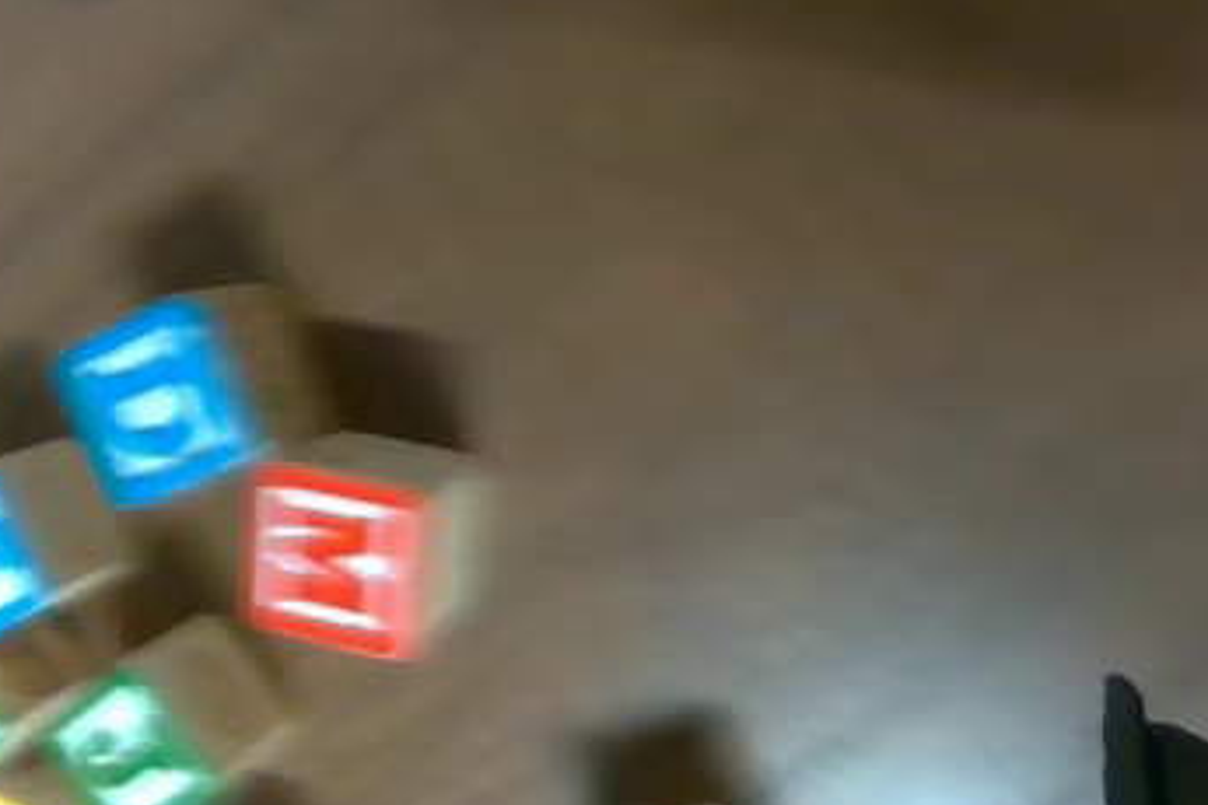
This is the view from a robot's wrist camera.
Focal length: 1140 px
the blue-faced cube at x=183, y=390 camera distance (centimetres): 19.5
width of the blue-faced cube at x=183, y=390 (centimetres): 3.1
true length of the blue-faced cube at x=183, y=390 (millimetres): 44
